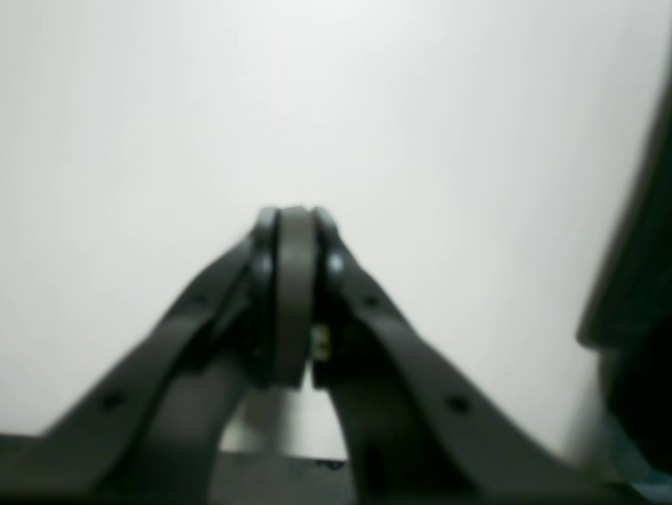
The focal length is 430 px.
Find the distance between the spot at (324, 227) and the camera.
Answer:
Maybe 0.106 meters.
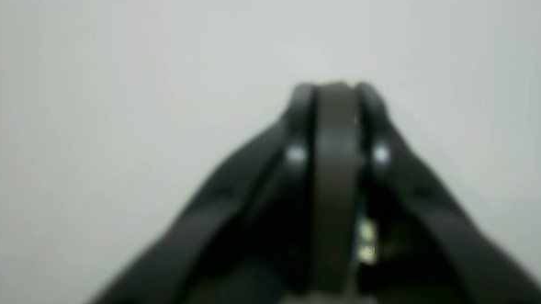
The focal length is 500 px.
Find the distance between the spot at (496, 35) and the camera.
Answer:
Maybe 0.119 meters.
